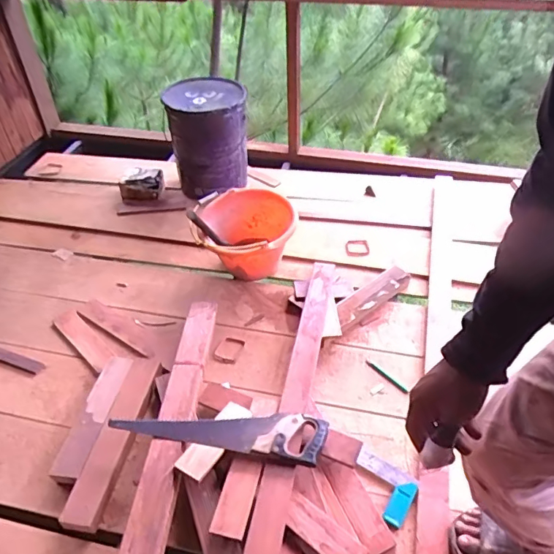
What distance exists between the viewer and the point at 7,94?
2000 millimetres

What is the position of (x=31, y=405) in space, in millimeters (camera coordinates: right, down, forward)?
(-640, 337, 1238)

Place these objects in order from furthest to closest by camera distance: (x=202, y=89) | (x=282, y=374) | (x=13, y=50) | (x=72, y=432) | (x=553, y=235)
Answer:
(x=13, y=50)
(x=202, y=89)
(x=282, y=374)
(x=72, y=432)
(x=553, y=235)

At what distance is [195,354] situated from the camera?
1.200 metres

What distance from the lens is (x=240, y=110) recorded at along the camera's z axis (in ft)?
5.693

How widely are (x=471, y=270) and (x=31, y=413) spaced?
4.510 ft

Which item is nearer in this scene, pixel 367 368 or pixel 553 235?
pixel 553 235

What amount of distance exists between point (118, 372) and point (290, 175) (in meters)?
1.125

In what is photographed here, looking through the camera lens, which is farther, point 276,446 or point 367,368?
point 367,368

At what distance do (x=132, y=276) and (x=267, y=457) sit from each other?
0.809 metres

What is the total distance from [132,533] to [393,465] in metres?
0.581

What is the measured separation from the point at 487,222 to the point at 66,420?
1522mm

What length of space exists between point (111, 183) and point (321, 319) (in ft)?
3.641

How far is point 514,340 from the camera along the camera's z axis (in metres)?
0.491

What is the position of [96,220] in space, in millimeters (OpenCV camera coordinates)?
(-674, -211, 1766)

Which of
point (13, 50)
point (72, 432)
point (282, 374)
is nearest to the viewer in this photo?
point (72, 432)

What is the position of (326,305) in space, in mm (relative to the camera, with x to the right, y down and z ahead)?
(144, 84, 1385)

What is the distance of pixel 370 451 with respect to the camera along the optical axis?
111.2 centimetres

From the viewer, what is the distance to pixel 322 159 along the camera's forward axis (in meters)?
2.118

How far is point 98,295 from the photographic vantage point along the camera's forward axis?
1512 millimetres

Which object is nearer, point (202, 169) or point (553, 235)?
point (553, 235)

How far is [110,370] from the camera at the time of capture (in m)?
1.246

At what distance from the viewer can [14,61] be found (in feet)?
6.402
